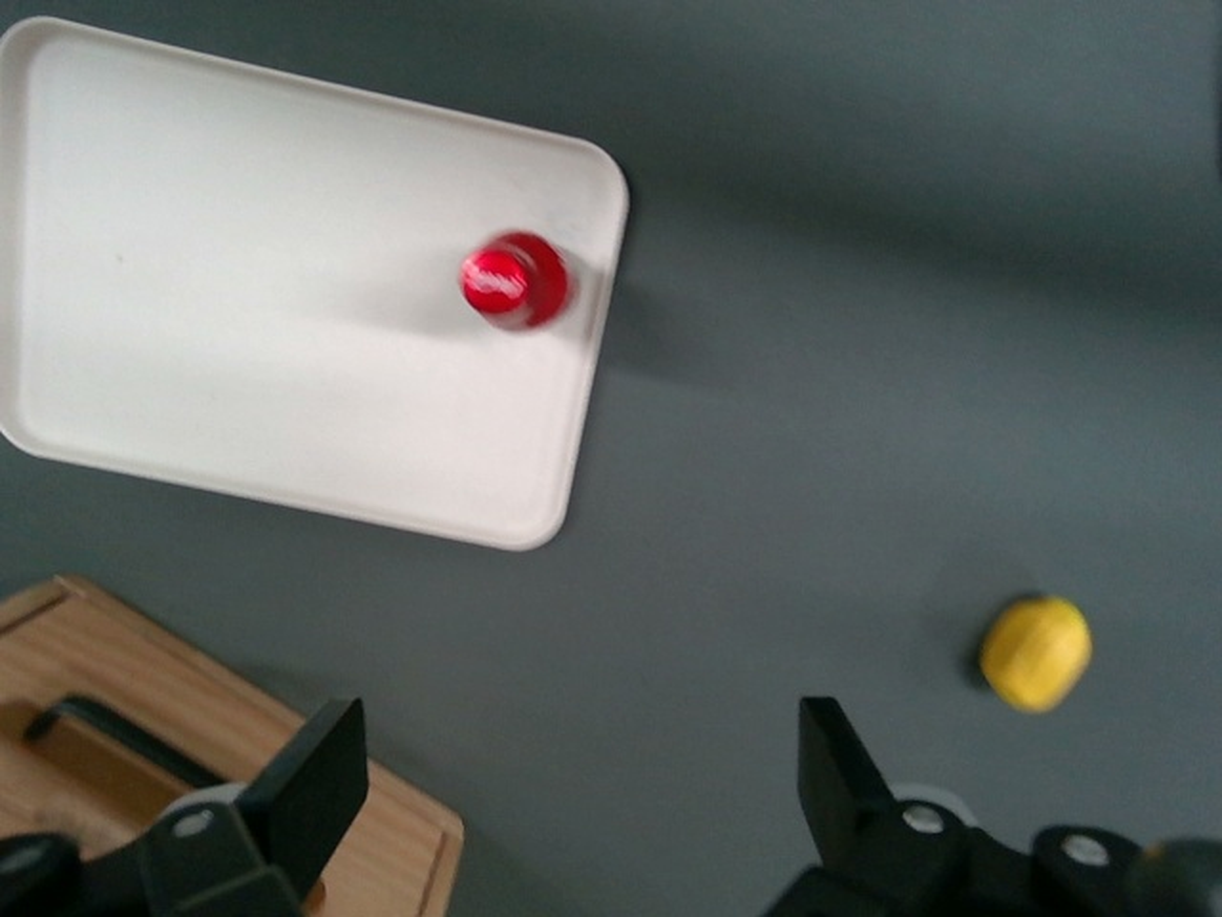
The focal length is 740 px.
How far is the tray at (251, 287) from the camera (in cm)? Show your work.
True size ≈ 27.3 cm
Edges: (239, 496), (323, 82)
Size in the image = sqrt((323 - 239)^2 + (496 - 82)^2) = 422 px
Depth = focal length * true size / size in the image = 740 * 27.3 / 422 = 47.9 cm
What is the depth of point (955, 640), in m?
0.541
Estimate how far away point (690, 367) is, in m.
0.490
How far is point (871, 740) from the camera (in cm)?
55.8
